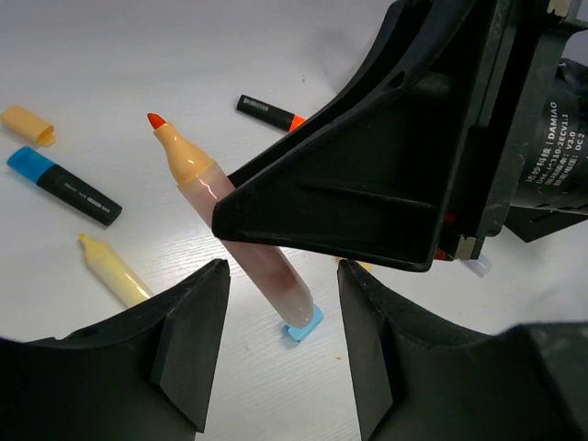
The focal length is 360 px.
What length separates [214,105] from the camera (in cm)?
44.9

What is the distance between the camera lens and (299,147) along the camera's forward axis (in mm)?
123

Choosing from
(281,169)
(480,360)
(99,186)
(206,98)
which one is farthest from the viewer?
(206,98)

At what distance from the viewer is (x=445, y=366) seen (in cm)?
4.7

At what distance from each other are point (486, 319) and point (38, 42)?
63.3 cm

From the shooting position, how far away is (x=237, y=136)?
442mm

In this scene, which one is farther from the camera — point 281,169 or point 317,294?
point 317,294

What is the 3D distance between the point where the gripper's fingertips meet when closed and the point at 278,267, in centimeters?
0.3

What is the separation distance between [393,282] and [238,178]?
33.2 centimetres

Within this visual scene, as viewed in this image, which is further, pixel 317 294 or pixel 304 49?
pixel 304 49

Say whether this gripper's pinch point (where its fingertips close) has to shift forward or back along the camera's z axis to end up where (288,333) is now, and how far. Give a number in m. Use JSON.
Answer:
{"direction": "forward", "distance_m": 0.218}

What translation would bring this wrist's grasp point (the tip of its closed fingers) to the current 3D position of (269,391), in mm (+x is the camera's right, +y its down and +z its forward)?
(-20, 141, 190)

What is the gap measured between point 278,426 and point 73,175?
1.008 feet

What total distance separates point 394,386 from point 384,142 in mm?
83

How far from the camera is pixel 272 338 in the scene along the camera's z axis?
360 mm

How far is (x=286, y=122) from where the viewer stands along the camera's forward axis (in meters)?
0.46

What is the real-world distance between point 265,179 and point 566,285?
0.61m

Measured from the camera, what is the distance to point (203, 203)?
0.13 metres

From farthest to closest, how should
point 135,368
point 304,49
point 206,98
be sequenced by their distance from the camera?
1. point 304,49
2. point 206,98
3. point 135,368

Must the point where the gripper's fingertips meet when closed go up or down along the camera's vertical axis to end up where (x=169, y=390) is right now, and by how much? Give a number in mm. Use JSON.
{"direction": "down", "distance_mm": 21}

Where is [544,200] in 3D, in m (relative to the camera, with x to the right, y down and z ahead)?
(0.103, -0.010, 0.147)

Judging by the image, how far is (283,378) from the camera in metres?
0.35

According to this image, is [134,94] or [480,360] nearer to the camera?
[480,360]

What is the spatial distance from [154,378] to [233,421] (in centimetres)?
28.6

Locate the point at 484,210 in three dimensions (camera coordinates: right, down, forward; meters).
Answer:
(0.065, -0.005, 0.123)

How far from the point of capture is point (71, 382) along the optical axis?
2.01 inches

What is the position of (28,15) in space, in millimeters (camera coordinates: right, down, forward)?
(-307, -240, 407)
